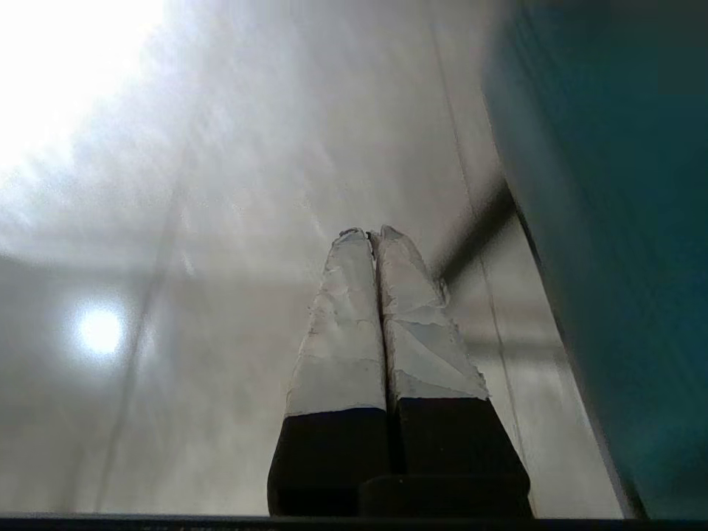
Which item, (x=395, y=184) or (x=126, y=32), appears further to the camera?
(x=126, y=32)

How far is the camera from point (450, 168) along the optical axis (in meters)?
1.10

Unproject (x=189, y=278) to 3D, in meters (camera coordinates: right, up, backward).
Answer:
(-0.290, -0.023, -0.830)

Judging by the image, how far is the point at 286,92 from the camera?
1178 millimetres

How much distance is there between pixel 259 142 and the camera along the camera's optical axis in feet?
3.47

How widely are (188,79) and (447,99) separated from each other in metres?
0.65

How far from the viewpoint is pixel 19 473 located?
61.4cm

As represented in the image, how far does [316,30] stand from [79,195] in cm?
82.2

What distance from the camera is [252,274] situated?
2.807 ft

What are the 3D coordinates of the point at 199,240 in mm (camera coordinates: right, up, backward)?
(-289, 48, -881)

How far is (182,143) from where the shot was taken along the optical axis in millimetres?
1022

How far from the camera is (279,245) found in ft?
2.96

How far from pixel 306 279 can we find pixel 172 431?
13.22 inches

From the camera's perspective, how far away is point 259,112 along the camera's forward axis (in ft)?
3.67

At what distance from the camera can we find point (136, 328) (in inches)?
29.96

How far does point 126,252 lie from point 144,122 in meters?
0.36

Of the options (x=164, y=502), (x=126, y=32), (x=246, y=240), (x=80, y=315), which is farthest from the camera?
(x=126, y=32)

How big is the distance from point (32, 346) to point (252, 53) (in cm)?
90.3

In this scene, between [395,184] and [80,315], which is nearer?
[80,315]

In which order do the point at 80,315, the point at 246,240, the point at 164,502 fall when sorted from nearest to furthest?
the point at 164,502 → the point at 80,315 → the point at 246,240

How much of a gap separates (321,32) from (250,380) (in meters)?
1.05

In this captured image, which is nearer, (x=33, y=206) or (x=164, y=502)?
(x=164, y=502)

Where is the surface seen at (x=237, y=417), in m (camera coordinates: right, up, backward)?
(-0.175, -0.227, -0.705)
